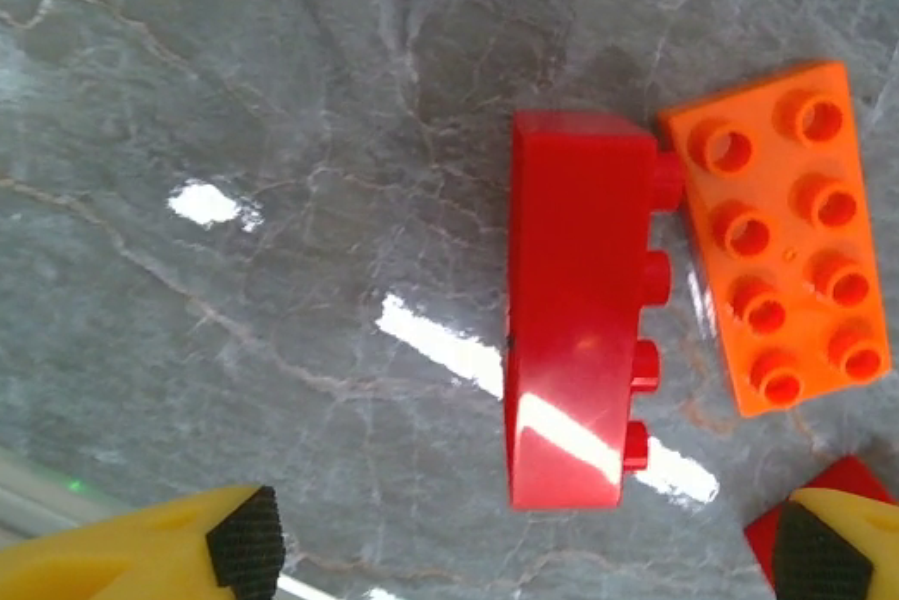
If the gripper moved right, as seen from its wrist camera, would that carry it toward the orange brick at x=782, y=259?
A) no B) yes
B)

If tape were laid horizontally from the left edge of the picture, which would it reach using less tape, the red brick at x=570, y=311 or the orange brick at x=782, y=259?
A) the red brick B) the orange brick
A)

